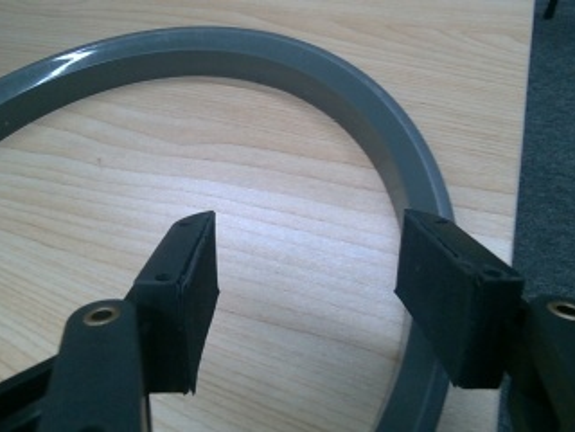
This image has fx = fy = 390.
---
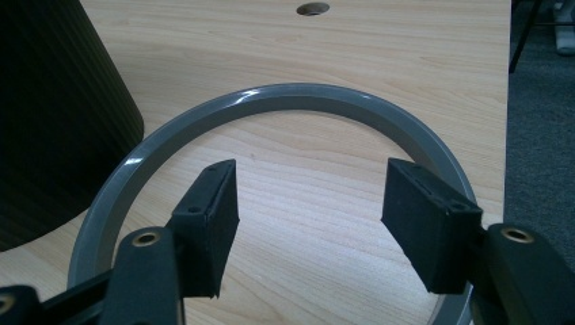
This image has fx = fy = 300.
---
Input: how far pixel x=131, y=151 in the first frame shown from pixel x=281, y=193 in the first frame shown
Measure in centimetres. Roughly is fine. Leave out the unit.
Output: 8
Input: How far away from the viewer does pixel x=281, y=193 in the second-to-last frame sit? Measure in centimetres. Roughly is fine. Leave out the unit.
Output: 16
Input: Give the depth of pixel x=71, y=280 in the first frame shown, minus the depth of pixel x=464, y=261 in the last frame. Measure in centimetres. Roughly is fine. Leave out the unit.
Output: 8
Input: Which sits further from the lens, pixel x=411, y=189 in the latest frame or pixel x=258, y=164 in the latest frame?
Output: pixel x=258, y=164 in the latest frame
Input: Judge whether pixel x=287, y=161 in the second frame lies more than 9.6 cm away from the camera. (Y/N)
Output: Y
